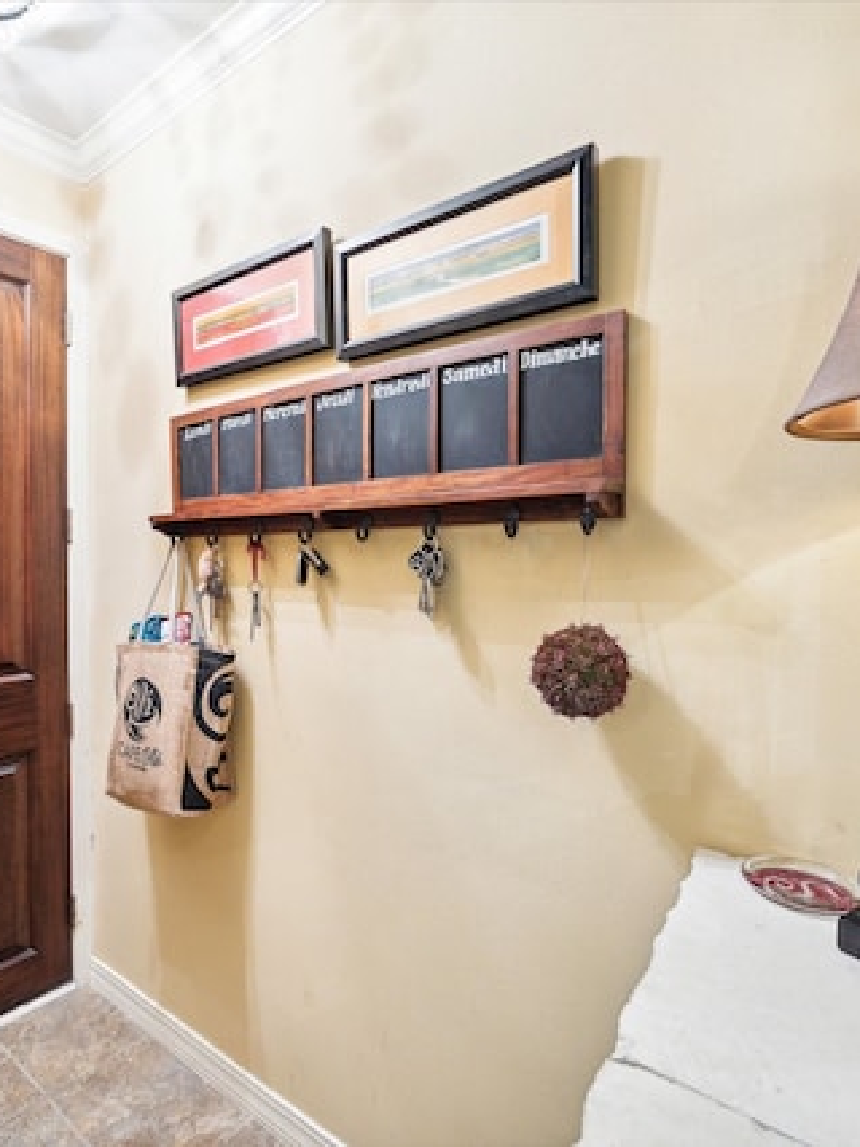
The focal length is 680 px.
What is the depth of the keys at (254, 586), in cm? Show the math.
Edges: (255, 533), (255, 639)
True size ≈ 24.0 cm
Size in pixels = 639 - 533 = 106 px
Distance = focal length * true size / size in pixels = 680 * 24.0 / 106 = 154.0 cm
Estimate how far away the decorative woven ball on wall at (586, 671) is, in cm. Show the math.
Edges: (530, 671), (631, 671)
True size ≈ 14.4 cm
Size in pixels = 631 - 530 = 101 px
Distance = focal length * true size / size in pixels = 680 * 14.4 / 101 = 97.0 cm
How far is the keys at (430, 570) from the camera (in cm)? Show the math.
Edges: (431, 524), (430, 616)
True size ≈ 16.3 cm
Size in pixels = sqrt((431 - 430)^2 + (616 - 524)^2) = 92 px
Distance = focal length * true size / size in pixels = 680 * 16.3 / 92 = 120.5 cm
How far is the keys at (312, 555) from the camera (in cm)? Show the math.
Edges: (304, 530), (303, 584)
True size ≈ 11.2 cm
Size in pixels = sqrt((304 - 303)^2 + (584 - 530)^2) = 54 px
Distance = focal length * true size / size in pixels = 680 * 11.2 / 54 = 141.0 cm
